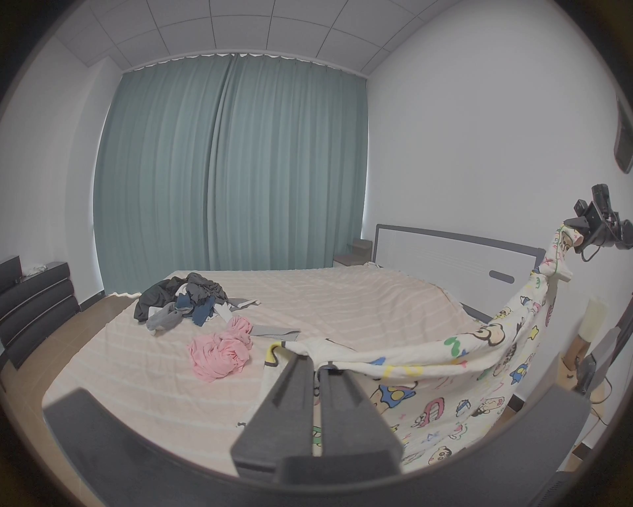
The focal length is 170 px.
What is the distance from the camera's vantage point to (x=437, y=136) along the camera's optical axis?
956mm

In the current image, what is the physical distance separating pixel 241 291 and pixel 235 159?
128.4cm

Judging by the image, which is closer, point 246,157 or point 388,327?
point 388,327

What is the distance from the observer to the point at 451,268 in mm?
943

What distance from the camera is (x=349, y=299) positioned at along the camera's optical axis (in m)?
1.001

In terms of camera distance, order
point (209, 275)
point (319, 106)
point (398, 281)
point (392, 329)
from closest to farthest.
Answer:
point (392, 329) < point (398, 281) < point (209, 275) < point (319, 106)

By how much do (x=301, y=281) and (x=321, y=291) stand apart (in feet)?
0.740

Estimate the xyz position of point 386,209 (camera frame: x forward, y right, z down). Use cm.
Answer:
(163.6, 72.2, -44.3)

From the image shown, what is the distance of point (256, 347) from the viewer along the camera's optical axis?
0.569 meters

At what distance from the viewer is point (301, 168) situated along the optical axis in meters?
1.664

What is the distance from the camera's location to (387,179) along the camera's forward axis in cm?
158.2

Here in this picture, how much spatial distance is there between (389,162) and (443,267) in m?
1.152

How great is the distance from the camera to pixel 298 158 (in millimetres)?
1639

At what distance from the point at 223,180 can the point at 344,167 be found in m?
1.302

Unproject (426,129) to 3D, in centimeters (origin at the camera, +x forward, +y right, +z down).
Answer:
(104.3, 89.9, -100.9)

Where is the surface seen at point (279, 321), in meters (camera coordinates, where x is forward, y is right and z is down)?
(0.751, -0.169, 0.316)

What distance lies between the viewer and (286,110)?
1485mm

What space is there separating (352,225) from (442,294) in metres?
1.357

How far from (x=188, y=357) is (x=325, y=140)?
82.57 inches

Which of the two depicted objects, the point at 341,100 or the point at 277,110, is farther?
the point at 341,100

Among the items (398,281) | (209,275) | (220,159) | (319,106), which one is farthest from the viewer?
(319,106)

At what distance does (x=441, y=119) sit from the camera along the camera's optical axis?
0.887m

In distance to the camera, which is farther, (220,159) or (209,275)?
(220,159)
